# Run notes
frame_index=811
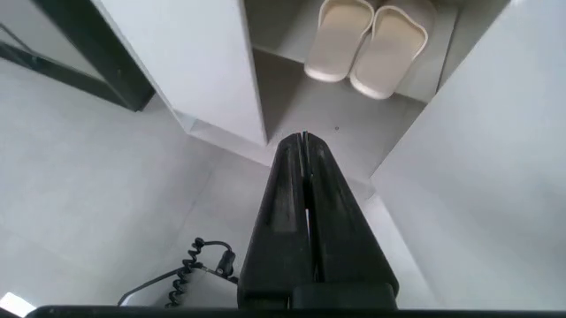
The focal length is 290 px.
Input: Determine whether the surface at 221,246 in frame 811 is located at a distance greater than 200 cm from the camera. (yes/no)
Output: no
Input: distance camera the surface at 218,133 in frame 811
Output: The depth is 85 cm.
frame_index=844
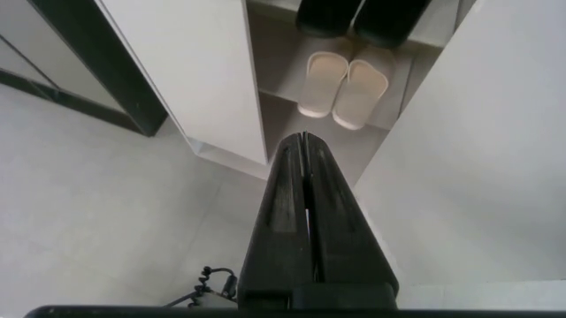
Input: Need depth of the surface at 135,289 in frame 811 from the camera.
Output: Depth: 74 cm.
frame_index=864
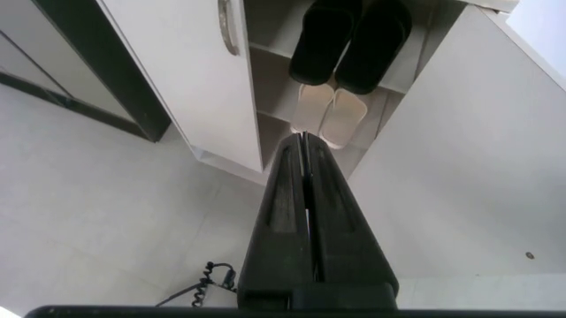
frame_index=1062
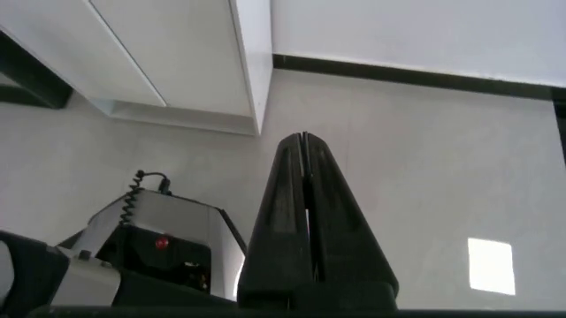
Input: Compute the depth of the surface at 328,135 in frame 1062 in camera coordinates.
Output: It's roughly 90 cm from the lens.
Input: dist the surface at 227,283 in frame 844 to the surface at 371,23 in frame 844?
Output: 77 cm or so.
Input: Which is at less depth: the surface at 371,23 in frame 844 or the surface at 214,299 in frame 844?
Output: The surface at 371,23 in frame 844 sits closer.
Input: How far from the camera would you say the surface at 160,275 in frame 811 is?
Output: Depth: 75 cm.
